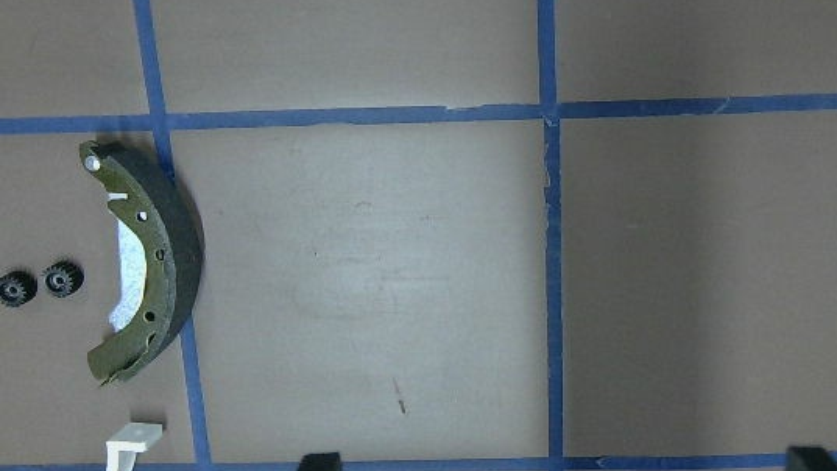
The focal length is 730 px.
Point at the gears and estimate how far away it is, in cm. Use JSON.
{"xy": [61, 279], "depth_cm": 46.6}
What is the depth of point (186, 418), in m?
0.495
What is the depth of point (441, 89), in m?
0.437
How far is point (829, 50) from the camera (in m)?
0.428
